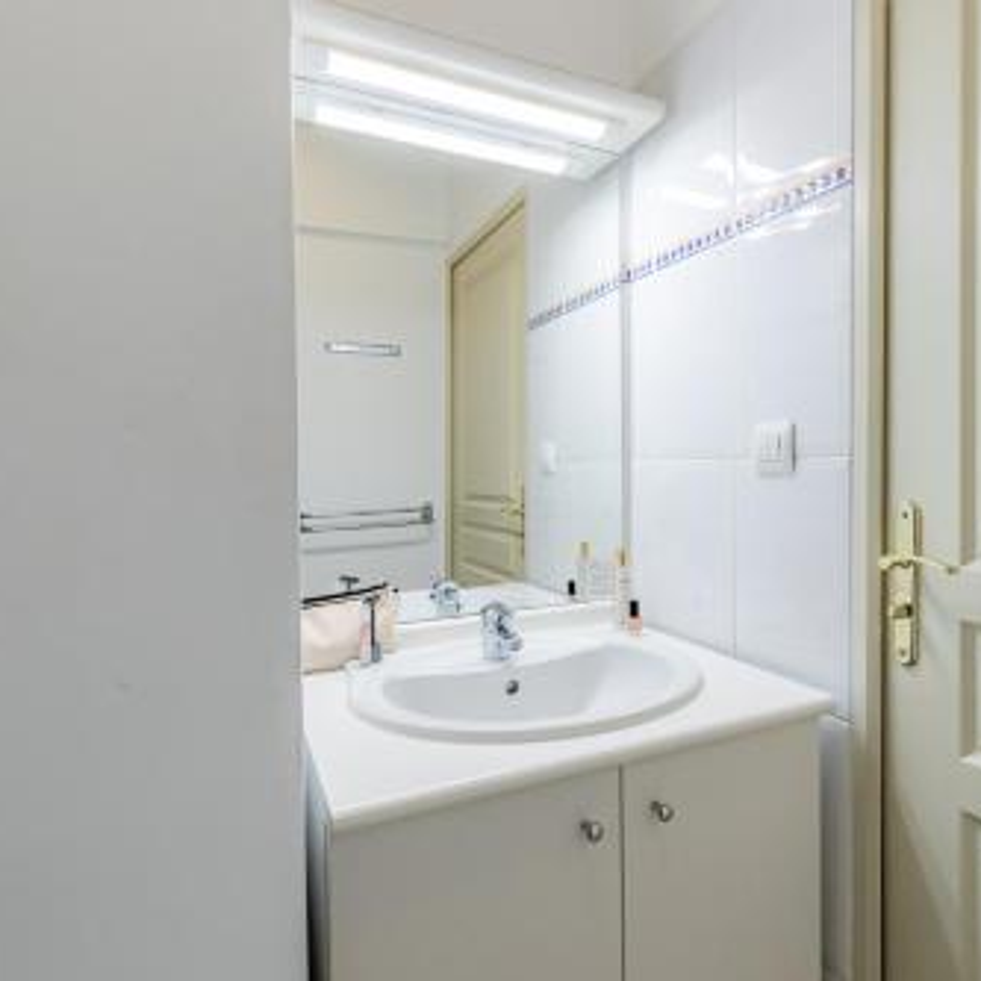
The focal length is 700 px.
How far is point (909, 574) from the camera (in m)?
1.10
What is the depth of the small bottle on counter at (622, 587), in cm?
165.0
